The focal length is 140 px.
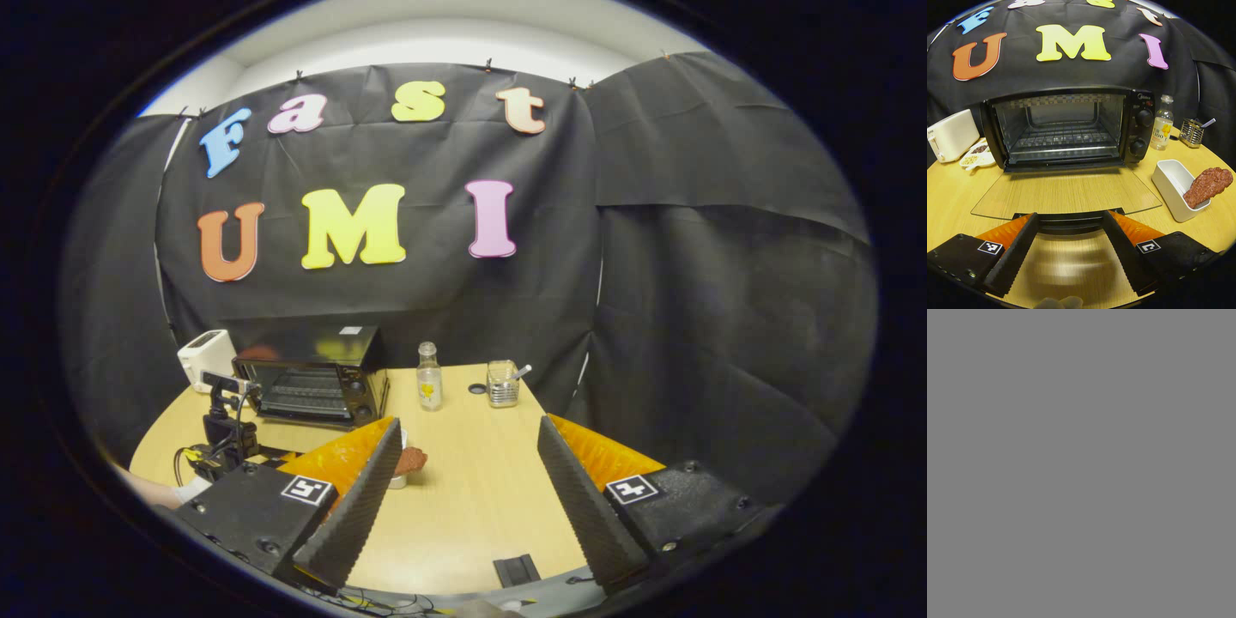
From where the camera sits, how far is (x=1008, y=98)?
190mm

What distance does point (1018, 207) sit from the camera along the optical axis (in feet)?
0.67

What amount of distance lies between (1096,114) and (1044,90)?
249 mm

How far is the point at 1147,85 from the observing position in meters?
0.56

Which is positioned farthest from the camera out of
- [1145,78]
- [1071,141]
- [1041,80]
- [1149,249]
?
[1145,78]

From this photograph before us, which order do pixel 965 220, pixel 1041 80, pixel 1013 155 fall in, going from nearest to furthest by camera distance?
pixel 965 220, pixel 1013 155, pixel 1041 80

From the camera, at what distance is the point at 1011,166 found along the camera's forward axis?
0.26m

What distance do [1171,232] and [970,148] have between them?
621 millimetres

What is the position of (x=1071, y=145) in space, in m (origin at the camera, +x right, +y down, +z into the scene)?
(-0.022, -0.023, 0.306)

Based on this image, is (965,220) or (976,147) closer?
(965,220)

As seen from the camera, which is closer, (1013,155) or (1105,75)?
(1013,155)

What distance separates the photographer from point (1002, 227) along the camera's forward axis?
94 mm

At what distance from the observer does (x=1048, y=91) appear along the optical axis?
0.645ft

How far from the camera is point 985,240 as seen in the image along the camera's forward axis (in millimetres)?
67

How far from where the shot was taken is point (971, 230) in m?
0.14

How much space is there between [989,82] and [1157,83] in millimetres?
817

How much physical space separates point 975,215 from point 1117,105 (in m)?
0.37

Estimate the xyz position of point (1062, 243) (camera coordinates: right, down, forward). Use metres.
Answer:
(-0.024, 0.140, 0.151)

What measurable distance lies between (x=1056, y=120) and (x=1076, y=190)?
0.29 m

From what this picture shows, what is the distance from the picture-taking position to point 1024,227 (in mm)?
100

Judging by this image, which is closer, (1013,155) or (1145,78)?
(1013,155)

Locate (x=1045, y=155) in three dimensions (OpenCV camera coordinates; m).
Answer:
(-0.073, 0.003, 0.274)

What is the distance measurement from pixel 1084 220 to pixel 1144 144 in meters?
0.20
